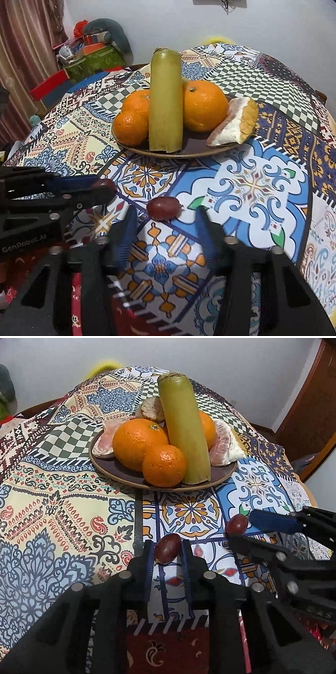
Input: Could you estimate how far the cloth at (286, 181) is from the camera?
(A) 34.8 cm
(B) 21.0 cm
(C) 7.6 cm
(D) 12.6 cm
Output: (D) 12.6 cm
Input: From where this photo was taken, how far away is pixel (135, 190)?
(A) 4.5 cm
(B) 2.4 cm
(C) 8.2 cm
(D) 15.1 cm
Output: (D) 15.1 cm
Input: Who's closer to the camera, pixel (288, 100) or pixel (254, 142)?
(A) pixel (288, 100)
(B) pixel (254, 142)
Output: (B) pixel (254, 142)
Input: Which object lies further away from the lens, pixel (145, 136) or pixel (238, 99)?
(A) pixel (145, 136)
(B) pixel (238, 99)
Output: (B) pixel (238, 99)
